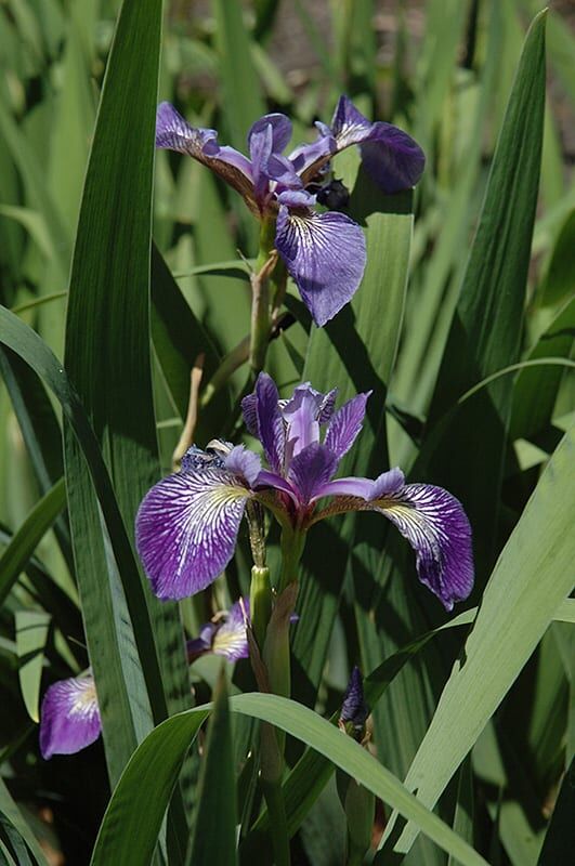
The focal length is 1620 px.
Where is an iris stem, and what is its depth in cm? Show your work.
Location: (262, 294)
Edges: (256, 374), (269, 217)
Apparent span = √((269 - 256)² + (374 - 217)²) = 158 px
Real span ≈ 4.6 cm
Depth = focal length · real span / apparent span = 1620 · 4.6 / 158 = 47.2 cm
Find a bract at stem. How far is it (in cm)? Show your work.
Location: (260, 602)
Edges: (260, 567), (260, 648)
Apparent span = 648 - 567 = 81 px
Real span ≈ 2.1 cm
Depth = focal length · real span / apparent span = 1620 · 2.1 / 81 = 42.0 cm
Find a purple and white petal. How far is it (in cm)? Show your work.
Location: (190, 529)
Edges: (157, 595), (219, 468)
Apparent span = √((219 - 157)² + (595 - 468)²) = 141 px
Real span ≈ 3.4 cm
Depth = focal length · real span / apparent span = 1620 · 3.4 / 141 = 39.1 cm
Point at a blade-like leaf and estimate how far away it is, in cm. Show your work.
Location: (491, 307)
Edges: (478, 563), (543, 13)
Apparent span = √((543 - 478)² + (563 - 13)²) = 554 px
Real span ≈ 17.7 cm
Depth = focal length · real span / apparent span = 1620 · 17.7 / 554 = 51.8 cm
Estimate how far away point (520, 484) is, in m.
0.599
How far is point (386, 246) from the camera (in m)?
0.492
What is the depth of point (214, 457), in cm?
41.1
